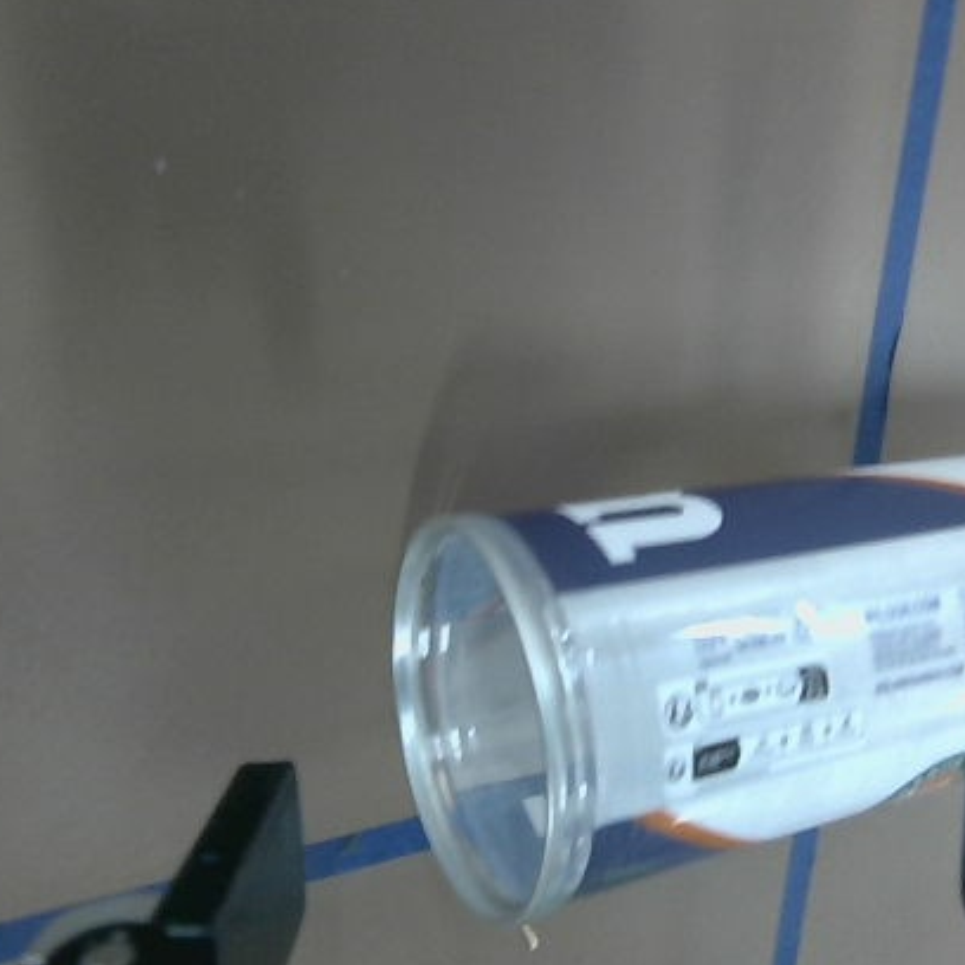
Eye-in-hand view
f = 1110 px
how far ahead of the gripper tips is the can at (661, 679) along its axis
About 0.04 metres along the axis.

